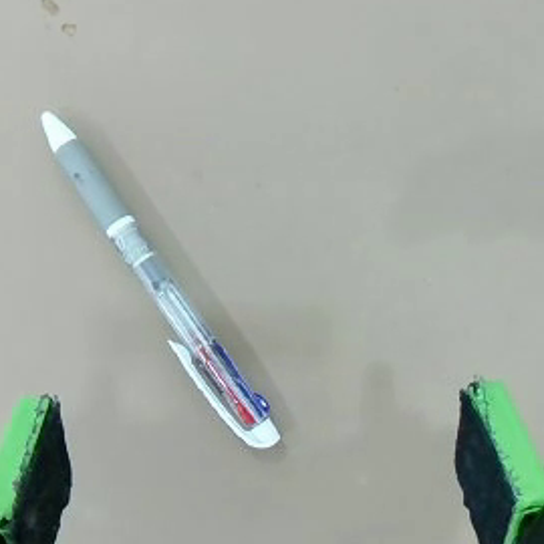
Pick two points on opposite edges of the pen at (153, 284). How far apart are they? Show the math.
Physical size ≈ 13.6 cm
Endpoints: (43, 128), (268, 445)
Size in the image = √((268 − 43)² + (445 − 128)²) = 389 px
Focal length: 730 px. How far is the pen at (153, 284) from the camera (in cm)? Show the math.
Depth = focal length × physical size ÷ size in the image = 730 × 13.6 ÷ 389 = 25.5 cm
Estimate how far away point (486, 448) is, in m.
0.12
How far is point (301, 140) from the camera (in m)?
0.25
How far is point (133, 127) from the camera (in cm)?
25.8
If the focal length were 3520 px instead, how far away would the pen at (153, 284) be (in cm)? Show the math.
Depth = focal length × physical size ÷ size in the image = 3520 × 13.6 ÷ 389 = 123.1 cm
